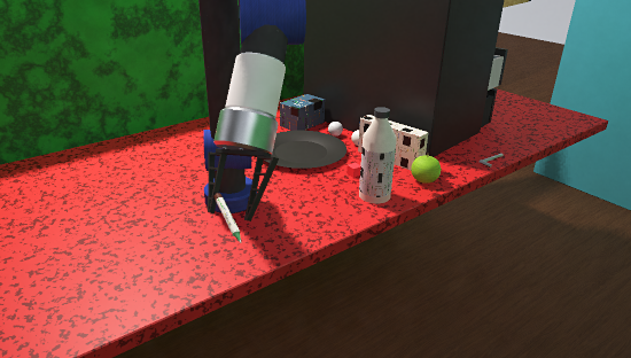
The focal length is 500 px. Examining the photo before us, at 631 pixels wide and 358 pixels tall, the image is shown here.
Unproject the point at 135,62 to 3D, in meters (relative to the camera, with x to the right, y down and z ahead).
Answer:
(-0.488, -0.317, 1.323)

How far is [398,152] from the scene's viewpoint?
1.184 meters

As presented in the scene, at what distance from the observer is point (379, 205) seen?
3.392ft

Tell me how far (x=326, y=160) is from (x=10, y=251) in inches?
26.80

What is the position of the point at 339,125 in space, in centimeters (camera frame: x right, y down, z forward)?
(6.3, -14.3, 133.0)

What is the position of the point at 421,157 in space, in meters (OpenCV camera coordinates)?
(0.234, -0.047, 1.109)

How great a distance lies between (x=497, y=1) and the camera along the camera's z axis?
121.0 cm

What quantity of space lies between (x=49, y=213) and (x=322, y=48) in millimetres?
798

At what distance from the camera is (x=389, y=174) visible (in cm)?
102.1

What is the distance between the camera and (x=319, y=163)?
46.32 inches

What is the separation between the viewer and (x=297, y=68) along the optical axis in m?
1.675

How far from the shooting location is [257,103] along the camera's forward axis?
663 mm

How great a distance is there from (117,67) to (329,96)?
58.2cm

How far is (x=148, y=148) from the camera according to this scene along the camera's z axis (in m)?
1.257

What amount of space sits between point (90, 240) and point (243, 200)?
29.4 centimetres

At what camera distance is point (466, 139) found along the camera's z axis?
135.1 cm

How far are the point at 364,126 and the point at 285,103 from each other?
0.261 meters
